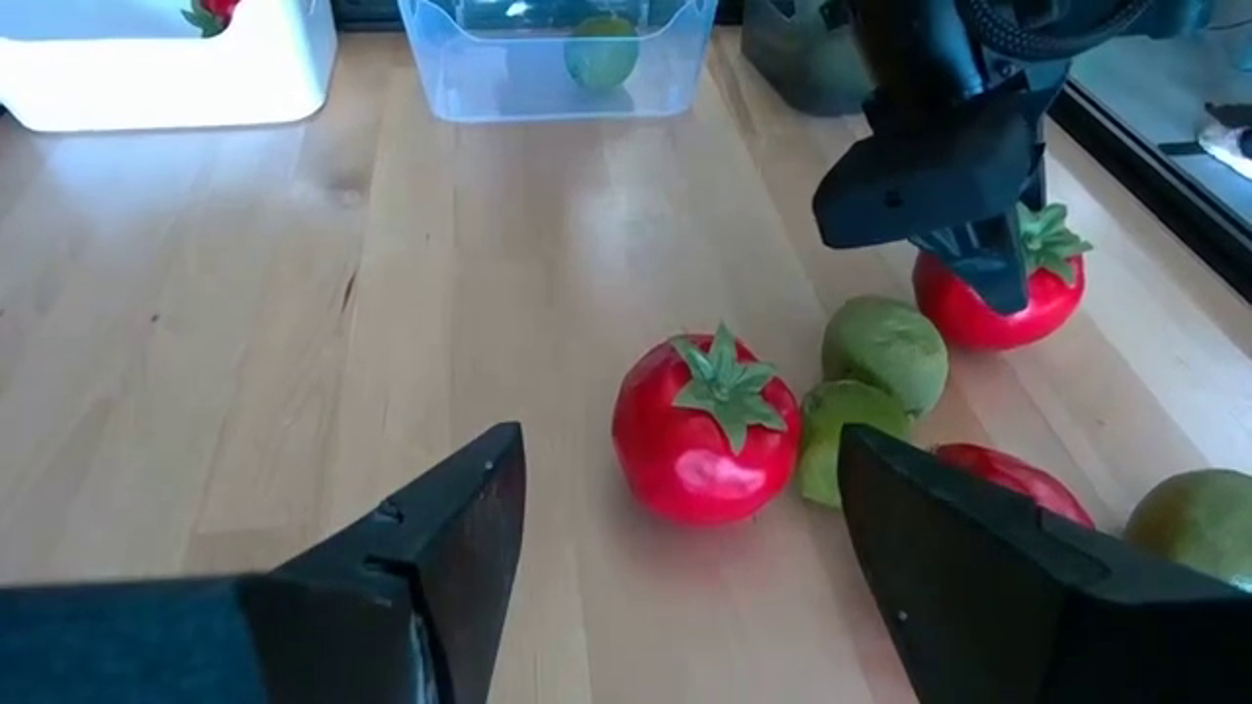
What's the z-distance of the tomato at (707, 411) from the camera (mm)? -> About 209 mm from the camera.
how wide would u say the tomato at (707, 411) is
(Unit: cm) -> Just about 6.5 cm.
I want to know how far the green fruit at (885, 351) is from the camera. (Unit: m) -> It's roughly 0.265 m from the lens.
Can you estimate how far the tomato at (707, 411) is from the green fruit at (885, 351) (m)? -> Best guess: 0.101 m.
